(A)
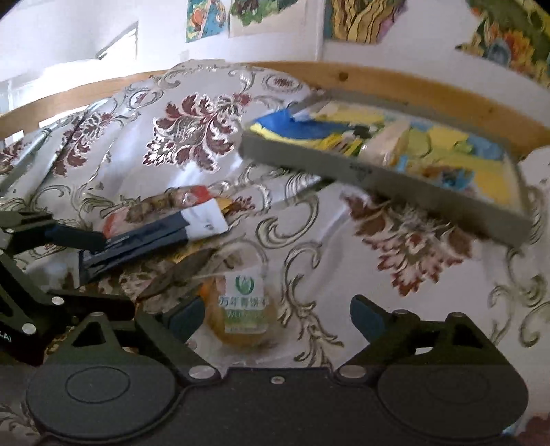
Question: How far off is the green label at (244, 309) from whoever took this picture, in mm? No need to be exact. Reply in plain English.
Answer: Maybe 159 mm.

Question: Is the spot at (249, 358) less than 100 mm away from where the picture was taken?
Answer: No

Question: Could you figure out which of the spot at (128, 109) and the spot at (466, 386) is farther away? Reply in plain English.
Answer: The spot at (128, 109) sits farther back.

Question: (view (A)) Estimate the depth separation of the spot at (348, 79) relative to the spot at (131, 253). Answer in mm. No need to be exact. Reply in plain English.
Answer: The spot at (348, 79) sits 187 mm further back.

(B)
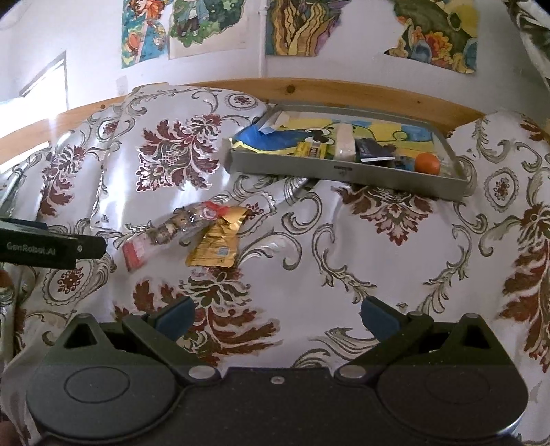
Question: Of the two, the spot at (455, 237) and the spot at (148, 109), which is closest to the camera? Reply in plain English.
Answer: The spot at (455, 237), it seems.

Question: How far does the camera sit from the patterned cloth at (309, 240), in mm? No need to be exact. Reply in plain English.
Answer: About 287 mm.

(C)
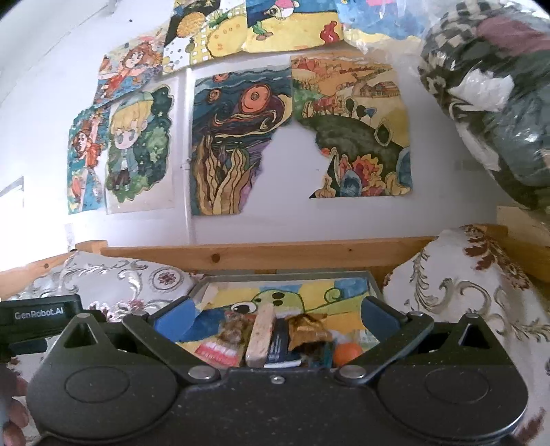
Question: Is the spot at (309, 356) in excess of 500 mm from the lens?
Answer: No

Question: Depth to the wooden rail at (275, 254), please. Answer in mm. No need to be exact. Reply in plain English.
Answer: Close to 520 mm.

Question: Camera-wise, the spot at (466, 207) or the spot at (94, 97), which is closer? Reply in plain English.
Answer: the spot at (466, 207)

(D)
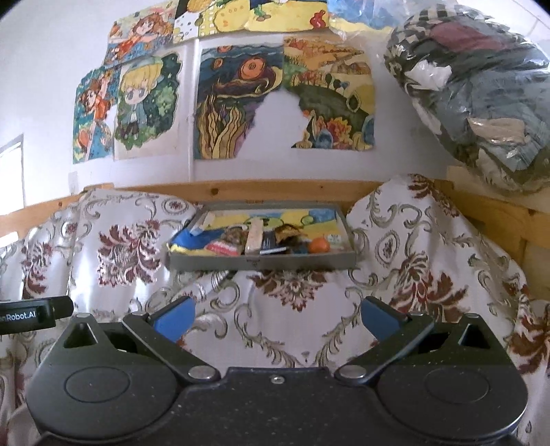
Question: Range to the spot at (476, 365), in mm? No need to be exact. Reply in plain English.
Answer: 46 mm.

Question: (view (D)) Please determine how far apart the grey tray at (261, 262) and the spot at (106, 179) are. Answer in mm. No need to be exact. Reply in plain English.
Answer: I get 690 mm.

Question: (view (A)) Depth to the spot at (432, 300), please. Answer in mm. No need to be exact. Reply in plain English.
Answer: About 162 mm.

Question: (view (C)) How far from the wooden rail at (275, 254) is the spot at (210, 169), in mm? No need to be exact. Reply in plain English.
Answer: Straight line: 257 mm.

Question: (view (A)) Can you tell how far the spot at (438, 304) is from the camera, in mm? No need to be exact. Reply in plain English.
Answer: Close to 159 mm.

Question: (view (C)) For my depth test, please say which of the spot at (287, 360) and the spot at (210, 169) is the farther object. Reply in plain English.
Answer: The spot at (210, 169) is the more distant one.

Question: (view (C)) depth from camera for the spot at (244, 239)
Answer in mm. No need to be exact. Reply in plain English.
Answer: Roughly 595 mm from the viewpoint.

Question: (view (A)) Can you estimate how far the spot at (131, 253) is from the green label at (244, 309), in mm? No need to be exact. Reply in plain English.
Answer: Around 137 mm, point to point.

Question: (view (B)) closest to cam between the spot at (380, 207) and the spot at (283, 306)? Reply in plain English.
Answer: The spot at (283, 306), I think.

